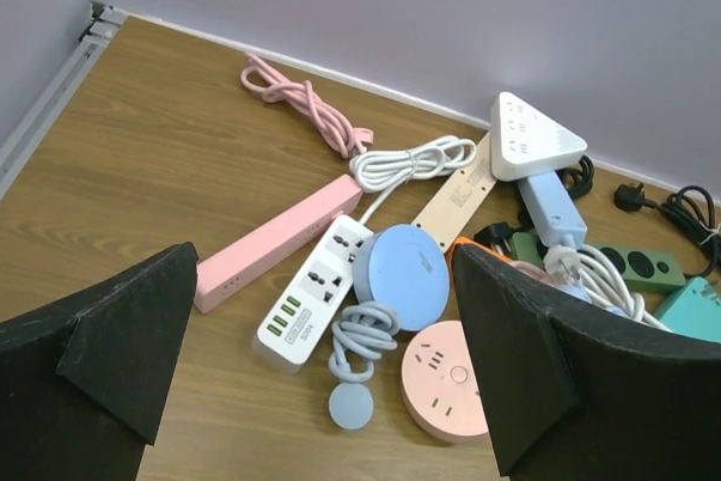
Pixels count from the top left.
Once the picture is given a quarter turn to the left, is the pink round socket positioned lower or higher than the white plug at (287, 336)?
higher

If the white plug slid steadily rightward across the picture while the pink round socket stayed put, would their side-to-side gap shrink at first?
yes

